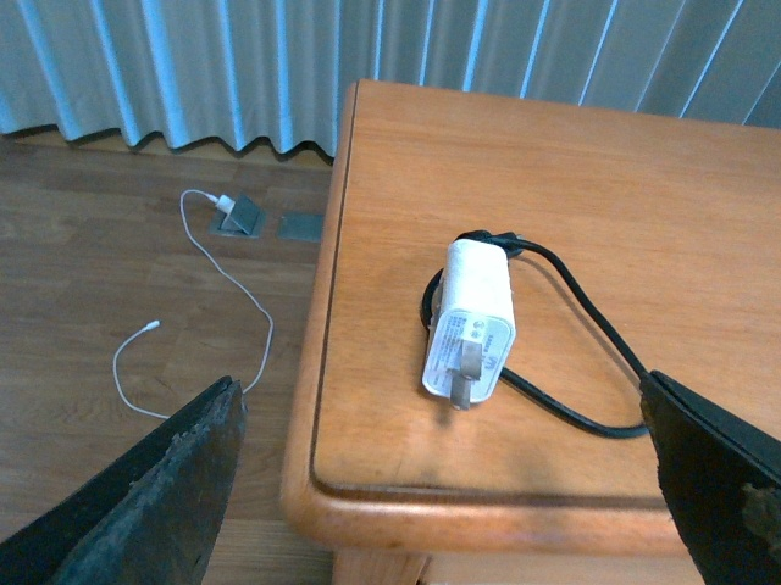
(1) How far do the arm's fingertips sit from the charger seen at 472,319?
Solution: Approximately 2.5 inches.
